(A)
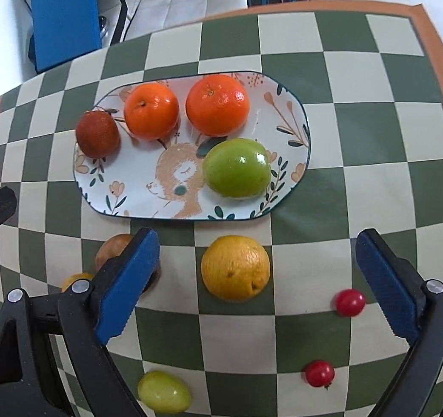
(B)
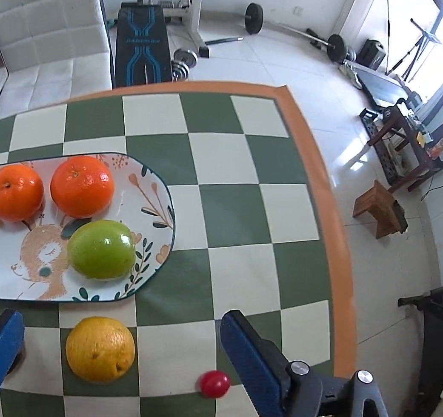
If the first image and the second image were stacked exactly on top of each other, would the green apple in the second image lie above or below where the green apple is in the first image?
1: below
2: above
1
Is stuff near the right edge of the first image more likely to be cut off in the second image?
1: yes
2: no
2
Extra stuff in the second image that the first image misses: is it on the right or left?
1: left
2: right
2
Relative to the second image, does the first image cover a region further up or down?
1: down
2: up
1
